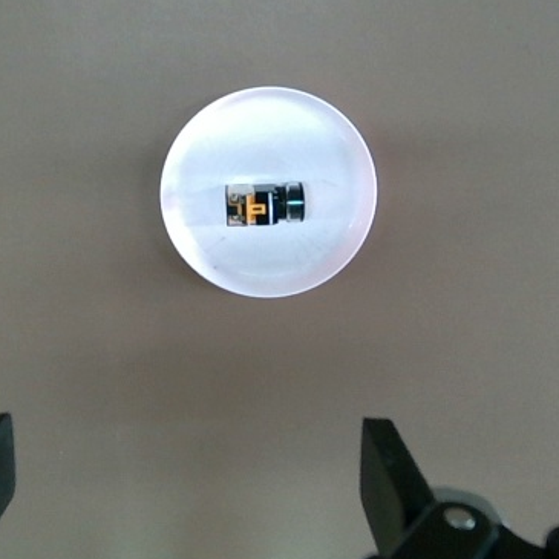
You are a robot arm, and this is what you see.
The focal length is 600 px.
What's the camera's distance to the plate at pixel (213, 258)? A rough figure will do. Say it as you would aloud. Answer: twenty-one inches
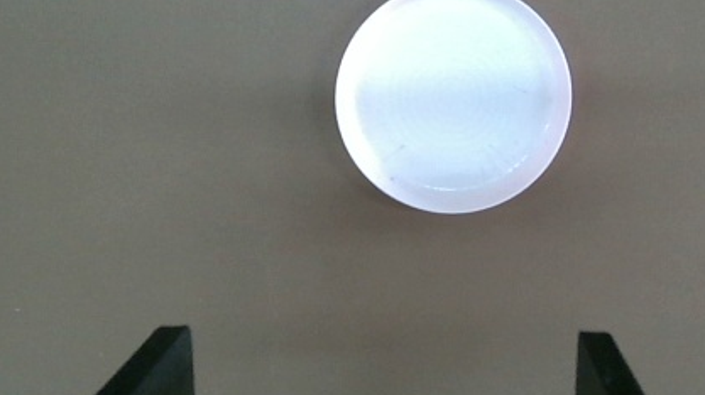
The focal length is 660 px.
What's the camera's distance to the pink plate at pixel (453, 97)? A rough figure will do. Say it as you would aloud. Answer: twenty-one inches
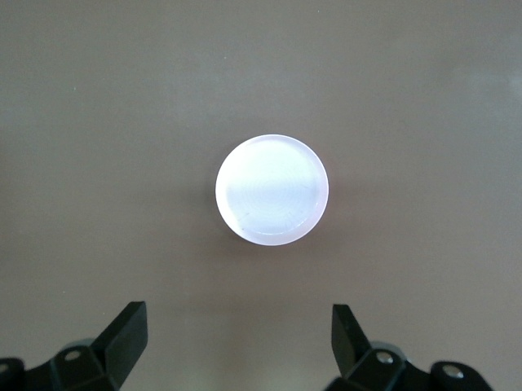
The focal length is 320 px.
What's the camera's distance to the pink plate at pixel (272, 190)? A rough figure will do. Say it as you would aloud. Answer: twenty-one inches
